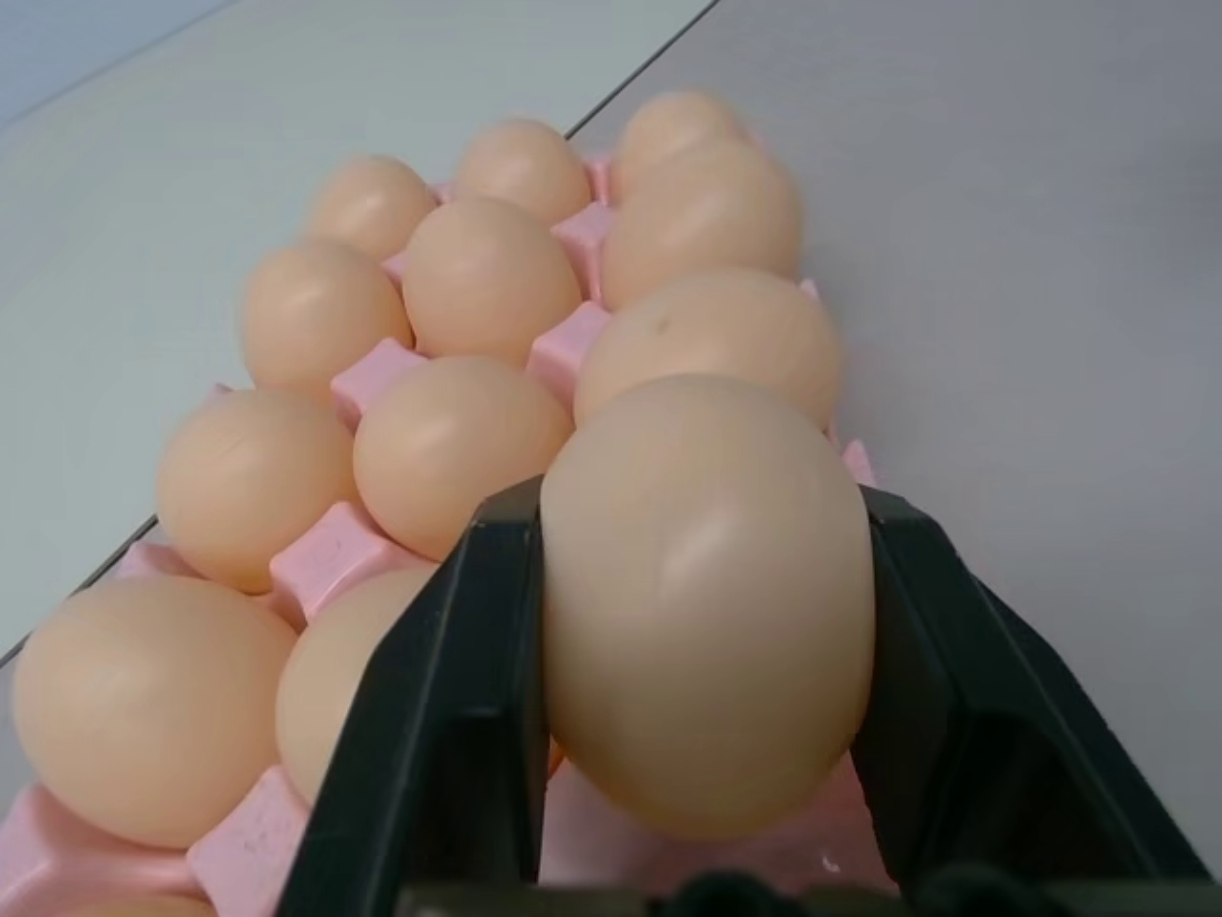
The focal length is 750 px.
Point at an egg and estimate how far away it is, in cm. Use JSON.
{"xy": [711, 581], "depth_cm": 6.8}
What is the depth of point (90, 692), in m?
0.106
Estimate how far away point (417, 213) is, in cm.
19.9
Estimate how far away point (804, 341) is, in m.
0.120
